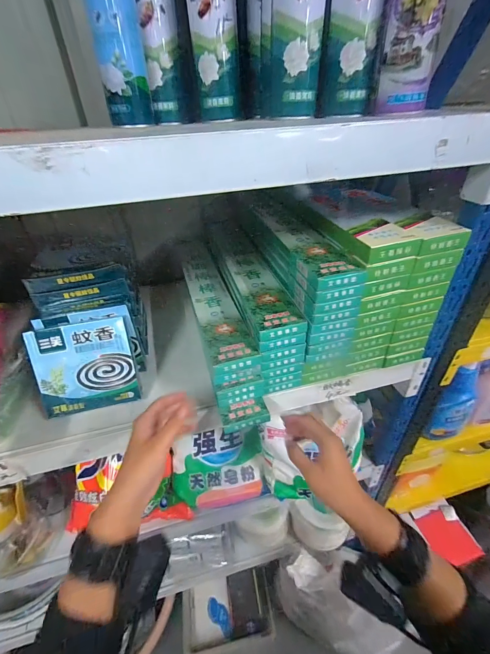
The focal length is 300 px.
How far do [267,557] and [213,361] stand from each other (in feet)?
2.66

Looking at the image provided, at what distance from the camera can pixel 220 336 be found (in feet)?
1.52

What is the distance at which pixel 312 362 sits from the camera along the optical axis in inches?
18.95

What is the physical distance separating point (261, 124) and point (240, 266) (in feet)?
0.74

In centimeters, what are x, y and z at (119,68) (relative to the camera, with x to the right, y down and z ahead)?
(-16.5, -33.8, 39.7)

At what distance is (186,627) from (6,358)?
1.04 meters

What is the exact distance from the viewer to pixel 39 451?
43.4 centimetres

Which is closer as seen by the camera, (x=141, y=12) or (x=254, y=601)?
(x=141, y=12)

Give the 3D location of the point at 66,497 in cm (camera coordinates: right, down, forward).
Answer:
(-40.3, 38.5, 68.4)

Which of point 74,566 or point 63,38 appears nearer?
point 74,566

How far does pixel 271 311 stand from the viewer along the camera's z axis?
45.1 cm

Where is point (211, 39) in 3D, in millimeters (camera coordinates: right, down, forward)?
(-43, -371, 391)

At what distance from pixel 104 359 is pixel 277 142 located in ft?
1.38

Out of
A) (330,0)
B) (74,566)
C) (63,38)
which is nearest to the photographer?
(74,566)

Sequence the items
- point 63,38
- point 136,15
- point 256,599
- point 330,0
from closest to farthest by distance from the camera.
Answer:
point 330,0 < point 136,15 < point 63,38 < point 256,599

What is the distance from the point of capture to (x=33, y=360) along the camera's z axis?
0.43m

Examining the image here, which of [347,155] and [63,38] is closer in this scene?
[347,155]

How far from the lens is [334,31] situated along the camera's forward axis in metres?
0.37

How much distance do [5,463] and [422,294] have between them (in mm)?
652

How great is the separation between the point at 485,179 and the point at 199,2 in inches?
16.43

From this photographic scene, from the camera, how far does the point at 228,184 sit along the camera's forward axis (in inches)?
19.17

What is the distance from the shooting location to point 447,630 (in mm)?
312

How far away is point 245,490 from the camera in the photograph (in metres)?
0.67
